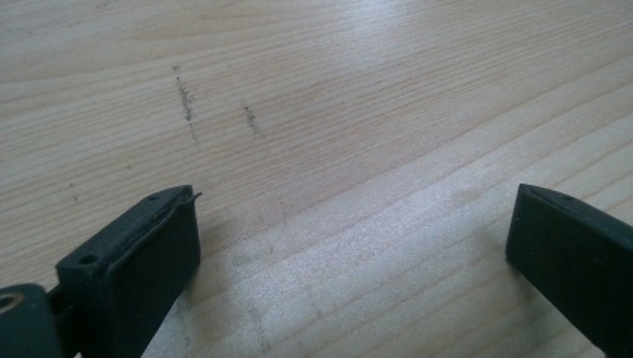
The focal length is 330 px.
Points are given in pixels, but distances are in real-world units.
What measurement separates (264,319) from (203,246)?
29mm

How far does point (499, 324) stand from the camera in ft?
0.293

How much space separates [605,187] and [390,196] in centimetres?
7.3

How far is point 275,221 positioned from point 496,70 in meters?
0.107

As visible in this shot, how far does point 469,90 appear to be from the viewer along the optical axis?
12.6 centimetres

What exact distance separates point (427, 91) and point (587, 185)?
0.063m

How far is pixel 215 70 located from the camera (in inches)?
5.16

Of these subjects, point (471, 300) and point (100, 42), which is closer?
point (471, 300)

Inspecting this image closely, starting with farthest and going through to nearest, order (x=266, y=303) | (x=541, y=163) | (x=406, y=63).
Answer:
(x=406, y=63) → (x=541, y=163) → (x=266, y=303)

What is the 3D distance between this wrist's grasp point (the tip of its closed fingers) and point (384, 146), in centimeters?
2.4

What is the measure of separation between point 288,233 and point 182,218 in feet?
0.113

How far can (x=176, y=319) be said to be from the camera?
90 mm

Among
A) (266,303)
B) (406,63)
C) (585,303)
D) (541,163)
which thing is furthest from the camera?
(406,63)

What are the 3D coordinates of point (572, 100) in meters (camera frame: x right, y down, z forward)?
(0.099, -0.030, 0.124)

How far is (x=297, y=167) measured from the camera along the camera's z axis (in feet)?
0.366

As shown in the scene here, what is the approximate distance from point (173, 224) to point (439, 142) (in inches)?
3.57

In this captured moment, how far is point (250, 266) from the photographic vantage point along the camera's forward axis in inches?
3.81

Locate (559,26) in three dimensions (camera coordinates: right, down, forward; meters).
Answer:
(0.107, -0.068, 0.142)

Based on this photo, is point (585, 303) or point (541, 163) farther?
point (541, 163)

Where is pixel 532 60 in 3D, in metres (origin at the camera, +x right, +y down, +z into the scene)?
(0.089, -0.049, 0.133)

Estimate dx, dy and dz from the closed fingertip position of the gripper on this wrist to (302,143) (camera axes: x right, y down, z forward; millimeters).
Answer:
(-15, -20, 2)

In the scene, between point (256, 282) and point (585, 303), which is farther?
point (256, 282)

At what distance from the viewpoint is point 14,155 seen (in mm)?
114

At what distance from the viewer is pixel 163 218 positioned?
7.1 centimetres

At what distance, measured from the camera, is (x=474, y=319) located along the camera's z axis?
0.090 m

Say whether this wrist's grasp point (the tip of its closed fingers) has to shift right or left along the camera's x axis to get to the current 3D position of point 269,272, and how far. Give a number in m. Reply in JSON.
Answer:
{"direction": "left", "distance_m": 0.024}

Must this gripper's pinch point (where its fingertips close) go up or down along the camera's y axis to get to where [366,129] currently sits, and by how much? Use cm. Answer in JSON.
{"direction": "up", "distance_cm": 2.6}
